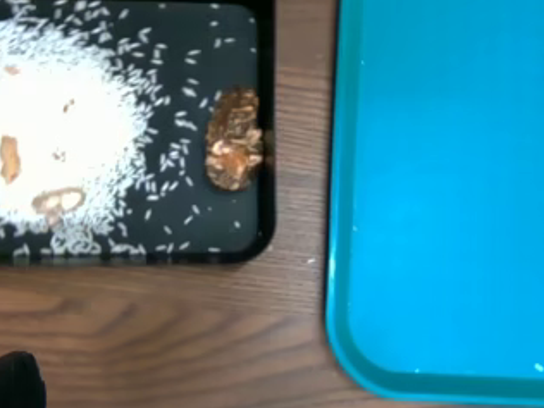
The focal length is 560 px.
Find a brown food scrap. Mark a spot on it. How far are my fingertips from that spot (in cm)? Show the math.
Where the fingertips would meet: pixel (308, 383), depth: about 9.5 cm
Brown food scrap: pixel (233, 138), depth: about 33.6 cm
Ahead = object depth - fingertip depth = 33.6 - 9.5 = 24.1 cm
Right of the fingertips: about -4.7 cm
Down from the fingertips: about -6.2 cm
Total distance = sqrt(ahead^2 + right^2 + down^2) = sqrt(24.1^2 + (-4.7)^2 + (-6.2)^2) = 25.3 cm
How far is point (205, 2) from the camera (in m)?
0.369
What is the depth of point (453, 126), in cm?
37.4
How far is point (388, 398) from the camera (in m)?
0.323
